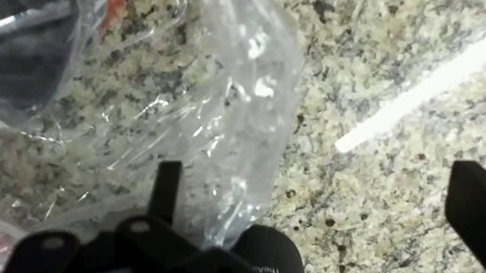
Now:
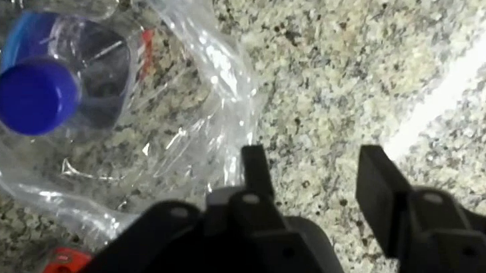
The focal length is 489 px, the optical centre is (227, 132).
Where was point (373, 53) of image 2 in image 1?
[419, 54]
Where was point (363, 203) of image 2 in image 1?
on the gripper
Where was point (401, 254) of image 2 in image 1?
on the gripper
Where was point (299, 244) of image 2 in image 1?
on the gripper
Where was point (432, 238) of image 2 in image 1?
on the gripper
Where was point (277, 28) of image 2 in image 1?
out of view
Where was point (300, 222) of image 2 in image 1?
[273, 236]
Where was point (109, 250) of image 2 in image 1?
on the gripper
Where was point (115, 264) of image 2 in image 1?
on the gripper
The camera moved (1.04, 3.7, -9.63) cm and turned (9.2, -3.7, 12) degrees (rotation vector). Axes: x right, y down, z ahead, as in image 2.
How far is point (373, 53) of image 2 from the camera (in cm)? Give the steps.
Match in image 1: (419, 54)
Lens distortion: small
With the camera's turn undone = (419, 54) rotated by (-9.2, 3.7, -12) degrees = (440, 90)
Parallax in x = 440 - 373 = 67 px
Pixels from centre = 440 - 227 = 213 px
Depth = (focal length * move right - pixels from centre * move ahead) / parallax = (489 * 1.04 - 213 * (-9.63)) / 67 = (508.56 - (-2051.19)) / 67 = 2559.75 / 67 = 38.2 cm
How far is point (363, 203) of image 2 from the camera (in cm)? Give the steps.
Match in image 1: it moves with the camera, so can't triangulate
Depth by eye ≈ 16.2 cm
